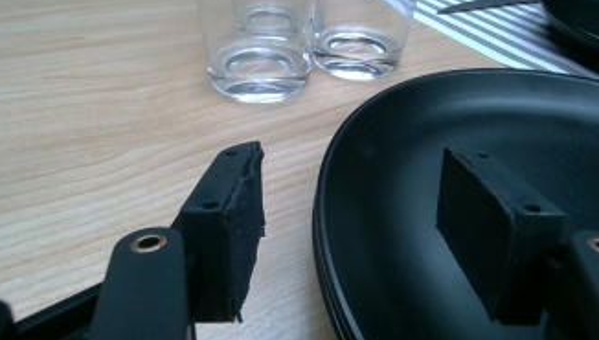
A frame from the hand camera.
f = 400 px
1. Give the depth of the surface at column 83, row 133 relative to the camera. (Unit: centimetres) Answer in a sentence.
The surface at column 83, row 133 appears at a camera distance of 20.7cm.
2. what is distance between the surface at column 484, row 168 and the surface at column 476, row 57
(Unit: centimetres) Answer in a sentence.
As the crow flies, the surface at column 484, row 168 to the surface at column 476, row 57 is 25.4cm.
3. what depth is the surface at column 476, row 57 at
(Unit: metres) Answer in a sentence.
Along the camera's viewing axis, the surface at column 476, row 57 is 0.302m out.
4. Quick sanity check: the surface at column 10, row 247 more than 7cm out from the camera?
Yes.
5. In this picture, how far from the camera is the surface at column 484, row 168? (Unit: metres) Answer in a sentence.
From where the picture was taken, the surface at column 484, row 168 is about 0.084m away.
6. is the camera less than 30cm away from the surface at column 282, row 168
Yes.
